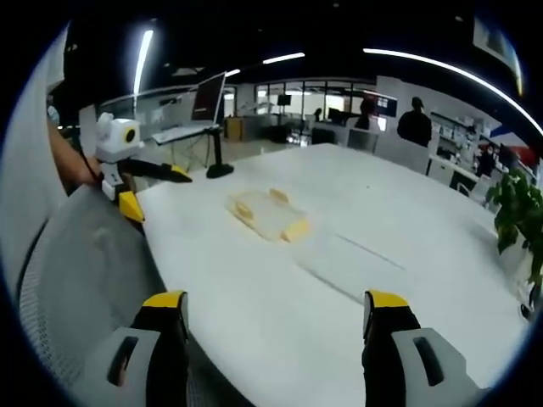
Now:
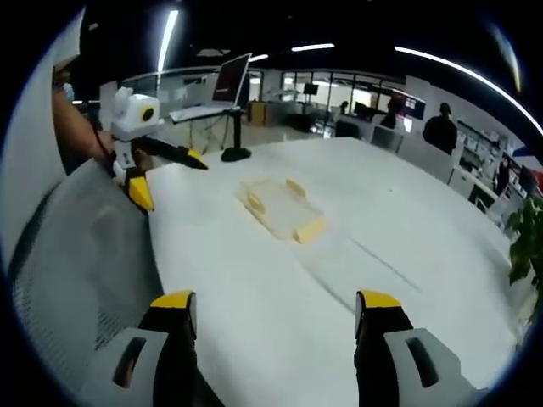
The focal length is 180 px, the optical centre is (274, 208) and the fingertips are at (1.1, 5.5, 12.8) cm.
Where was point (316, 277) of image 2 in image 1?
[309, 270]
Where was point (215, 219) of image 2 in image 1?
[208, 228]
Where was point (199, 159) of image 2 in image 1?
[183, 173]
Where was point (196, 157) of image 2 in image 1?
[179, 171]
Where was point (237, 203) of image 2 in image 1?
[227, 214]
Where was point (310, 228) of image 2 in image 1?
[296, 228]
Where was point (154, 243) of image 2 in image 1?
[154, 254]
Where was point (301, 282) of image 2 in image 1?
[295, 276]
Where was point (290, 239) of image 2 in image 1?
[279, 239]
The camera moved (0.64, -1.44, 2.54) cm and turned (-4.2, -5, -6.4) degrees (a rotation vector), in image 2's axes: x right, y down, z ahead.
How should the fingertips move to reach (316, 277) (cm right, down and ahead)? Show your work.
Match in image 1: (309, 270)
Lens distortion: too large to triangulate
Depth ≈ 22.4 cm
Right of the camera ≈ 5.7 cm
Down from the camera ≈ 9.2 cm
From the fingertips = (right, down, depth) - fingertips = (5.7, 9.2, 22.4) - (1.1, 5.5, 12.8) = (4.6, 3.7, 9.6) cm
Would the fingertips close on that exact spot? no
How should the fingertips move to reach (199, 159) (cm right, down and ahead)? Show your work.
Match in image 1: (183, 173)
Lens distortion: too large to triangulate
Depth ≈ 27.3 cm
Right of the camera ≈ -12.4 cm
Down from the camera ≈ -8.2 cm
From the fingertips = (right, down, depth) - fingertips = (-12.4, -8.2, 27.3) - (1.1, 5.5, 12.8) = (-13.5, -13.7, 14.5) cm
Would the fingertips close on that exact spot? no
